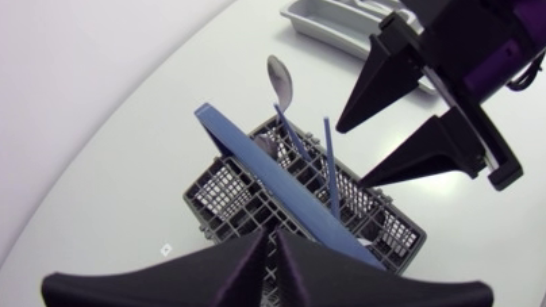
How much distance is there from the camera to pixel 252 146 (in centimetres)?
21.9

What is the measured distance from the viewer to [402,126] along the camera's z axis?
0.444 metres

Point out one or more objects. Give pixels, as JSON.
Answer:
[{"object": "spoon", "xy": [280, 76]}]

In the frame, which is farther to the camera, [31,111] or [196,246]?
[31,111]

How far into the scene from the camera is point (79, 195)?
54.7cm

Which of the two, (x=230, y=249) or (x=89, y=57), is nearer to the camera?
(x=230, y=249)

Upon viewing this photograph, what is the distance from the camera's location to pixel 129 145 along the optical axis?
0.577 meters

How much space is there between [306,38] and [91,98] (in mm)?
496

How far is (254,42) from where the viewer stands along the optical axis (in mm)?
645

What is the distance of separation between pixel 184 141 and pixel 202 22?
1.280 ft

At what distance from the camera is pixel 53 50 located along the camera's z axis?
1.582 ft

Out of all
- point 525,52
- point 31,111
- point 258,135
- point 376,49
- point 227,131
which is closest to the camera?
point 525,52

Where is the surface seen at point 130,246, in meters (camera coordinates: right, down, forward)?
(-0.237, 0.154, 0.454)

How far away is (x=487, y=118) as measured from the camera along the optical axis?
0.477 ft

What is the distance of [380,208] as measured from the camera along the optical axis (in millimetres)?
288

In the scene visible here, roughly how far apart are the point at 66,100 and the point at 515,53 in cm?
73.2

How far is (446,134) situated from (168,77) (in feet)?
2.061

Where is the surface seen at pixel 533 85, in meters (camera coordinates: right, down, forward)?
(0.489, -0.129, 0.412)
